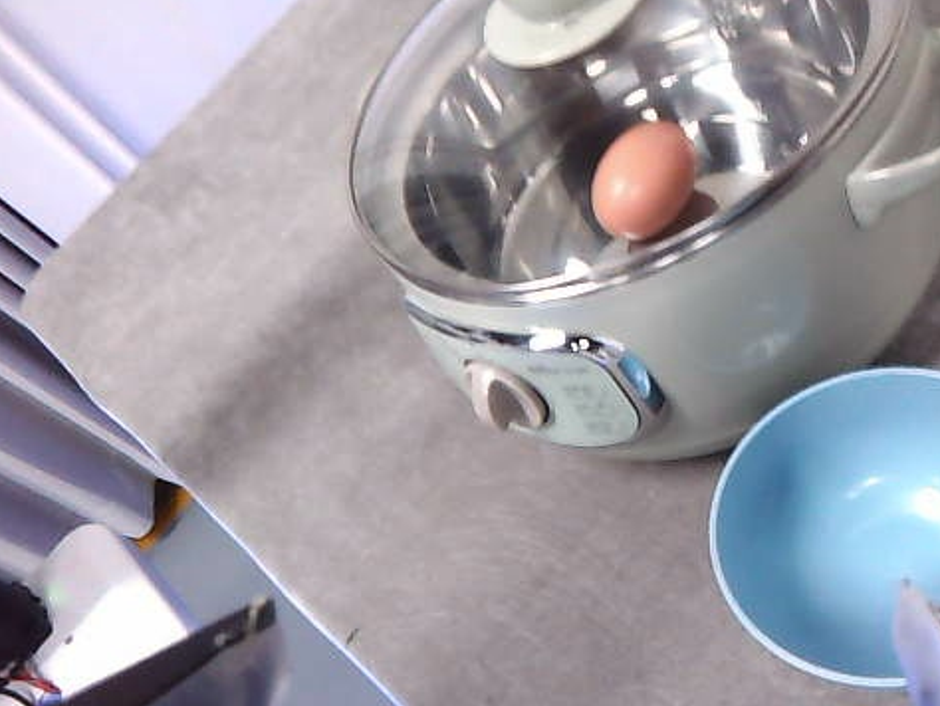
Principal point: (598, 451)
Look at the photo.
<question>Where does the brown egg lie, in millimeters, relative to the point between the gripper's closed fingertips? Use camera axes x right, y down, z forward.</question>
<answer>20, -147, 266</answer>
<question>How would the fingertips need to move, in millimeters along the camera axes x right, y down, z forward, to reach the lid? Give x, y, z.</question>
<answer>-60, -179, 319</answer>
